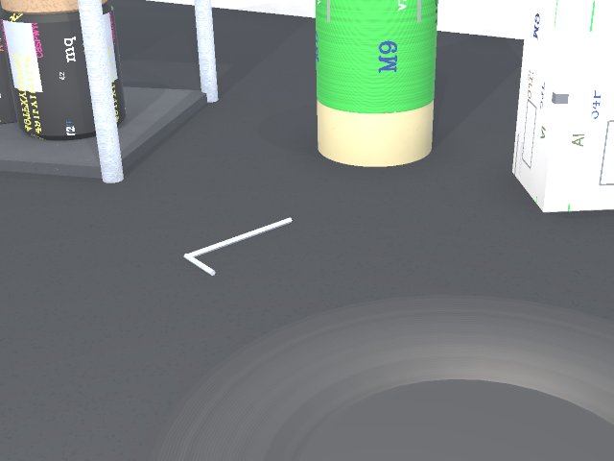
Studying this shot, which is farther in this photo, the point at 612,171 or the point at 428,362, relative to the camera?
the point at 612,171

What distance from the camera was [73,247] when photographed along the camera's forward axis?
49.1 centimetres

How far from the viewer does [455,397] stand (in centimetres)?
34.4

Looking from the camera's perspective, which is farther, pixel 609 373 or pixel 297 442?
pixel 609 373

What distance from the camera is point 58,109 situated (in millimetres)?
625

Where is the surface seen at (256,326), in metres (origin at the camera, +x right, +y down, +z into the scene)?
(-0.025, 0.047, 0.406)

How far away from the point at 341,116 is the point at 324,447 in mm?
321

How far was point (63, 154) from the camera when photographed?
0.61m

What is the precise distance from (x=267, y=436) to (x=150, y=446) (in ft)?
0.16

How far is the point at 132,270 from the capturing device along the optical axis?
1.516 feet

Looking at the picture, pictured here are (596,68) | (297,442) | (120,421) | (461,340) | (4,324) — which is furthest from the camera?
(596,68)

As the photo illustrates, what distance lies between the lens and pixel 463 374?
357 millimetres

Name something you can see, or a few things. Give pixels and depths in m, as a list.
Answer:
- hex key (228, 242): 0.487 m

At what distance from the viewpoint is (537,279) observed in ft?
1.45

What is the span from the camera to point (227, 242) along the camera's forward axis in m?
0.49

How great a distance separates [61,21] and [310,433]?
15.84 inches

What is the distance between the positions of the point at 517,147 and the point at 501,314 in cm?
21.5

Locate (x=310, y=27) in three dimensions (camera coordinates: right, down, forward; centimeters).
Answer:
(0.4, -26.0, 105.3)
